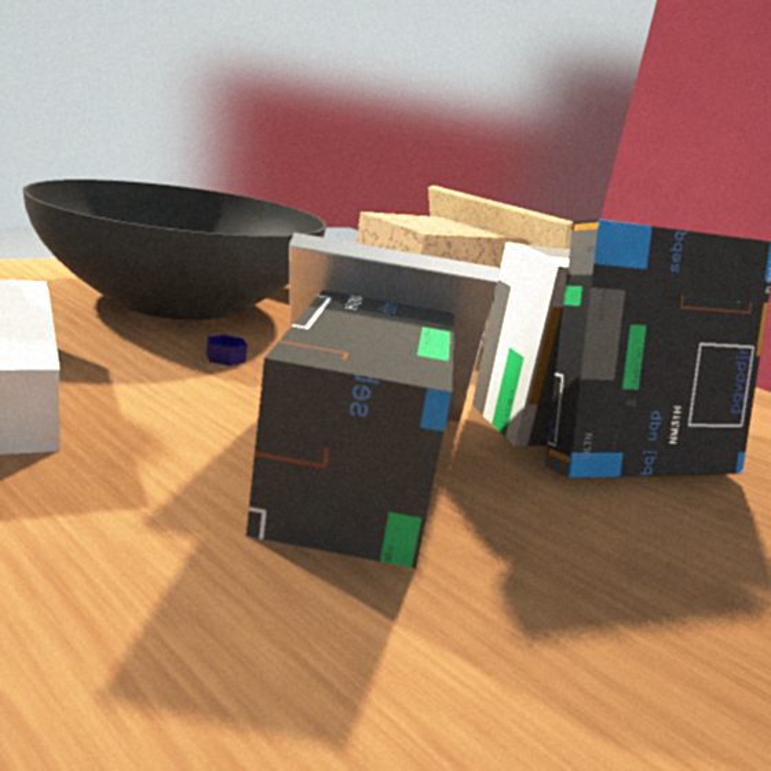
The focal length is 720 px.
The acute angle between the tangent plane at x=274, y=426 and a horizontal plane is 90°.
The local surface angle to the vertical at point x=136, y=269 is 31°.
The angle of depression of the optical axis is 20°.
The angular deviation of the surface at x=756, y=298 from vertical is 13°.
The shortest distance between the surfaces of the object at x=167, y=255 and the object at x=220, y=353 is 0.028 meters.
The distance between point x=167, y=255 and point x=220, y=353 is 0.058 meters.
